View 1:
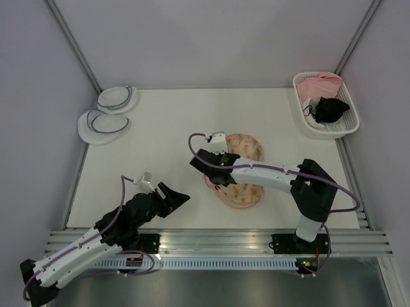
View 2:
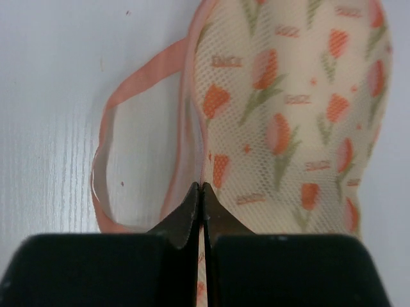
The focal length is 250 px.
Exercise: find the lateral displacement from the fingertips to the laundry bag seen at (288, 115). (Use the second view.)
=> 2.9 inches right
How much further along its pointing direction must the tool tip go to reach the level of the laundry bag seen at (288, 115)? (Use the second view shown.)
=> ~3.0 inches
